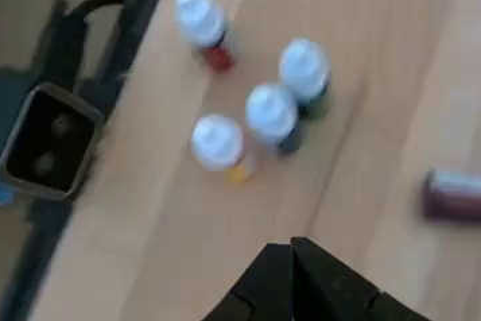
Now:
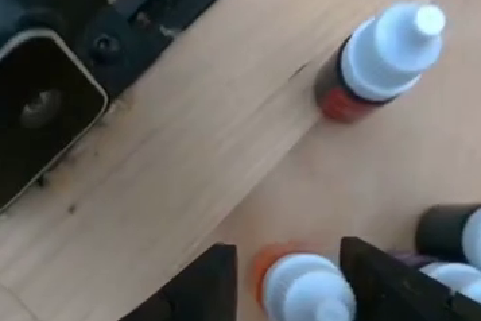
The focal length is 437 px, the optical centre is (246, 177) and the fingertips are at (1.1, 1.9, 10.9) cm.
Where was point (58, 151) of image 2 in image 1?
[85, 150]
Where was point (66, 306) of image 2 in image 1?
[122, 236]
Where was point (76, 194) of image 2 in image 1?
[106, 174]
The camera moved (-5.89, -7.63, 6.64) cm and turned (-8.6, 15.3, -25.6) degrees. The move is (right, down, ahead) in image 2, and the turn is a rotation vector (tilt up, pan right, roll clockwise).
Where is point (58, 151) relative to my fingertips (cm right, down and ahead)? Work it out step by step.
Match in image 1: (85, 150)
Lens distortion: small
Without the rotation = (85, 150) rotated by (8.6, -15.3, 25.6) degrees = (-20, -33)
Shift in y = -33 − 151 = -184 px
Pixels from centre = -33 − 177 = -210 px
Depth = (focal length × move down − pixels from centre × move ahead) ÷ shift = (437 × (-7.63) − (-210) × 6.64) ÷ (-184) = (-3334.31 − (-1394.4)) ÷ (-184) = -1939.91 ÷ (-184) = 10.5 cm
Right of the camera = (x − centre x) × depth ÷ focal length = (58 − 246) × 10.5 ÷ 437 = -4.5 cm
Down from the camera = (y − centre y) × depth ÷ focal length = (151 − 177) × 10.5 ÷ 437 = -0.6 cm
From the fingertips = (right, down, depth) − fingertips = (-4.5, -0.6, 10.5) − (1.1, 1.9, 10.9) = (-5.6, -2.5, -0.4) cm
If I closed now, would that point be between the fingertips? no
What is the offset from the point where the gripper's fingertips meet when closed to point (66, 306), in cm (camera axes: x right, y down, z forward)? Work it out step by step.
Match in image 1: (122, 236)
Lens distortion: small
Without the rotation = (122, 236) rotated by (8.6, -15.3, 25.6) degrees = (-15, 80)
Shift in y = 80 − 306 = -226 px
Pixels from centre = 80 − 177 = -97 px
Depth = (focal length × move down − pixels from centre × move ahead) ÷ shift = (437 × (-7.63) − (-97) × 6.64) ÷ (-226) = (-3334.31 − (-644.08)) ÷ (-226) = -2690.23 ÷ (-226) = 11.9 cm
Right of the camera = (x − centre x) × depth ÷ focal length = (66 − 246) × 11.9 ÷ 437 = -4.9 cm
Down from the camera = (y − centre y) × depth ÷ focal length = (306 − 177) × 11.9 ÷ 437 = 3.5 cm
From the fingertips = (right, down, depth) − fingertips = (-4.9, 3.5, 11.9) − (1.1, 1.9, 10.9) = (-6.0, 1.6, 1.0) cm
If I closed now, would that point be between the fingertips? no
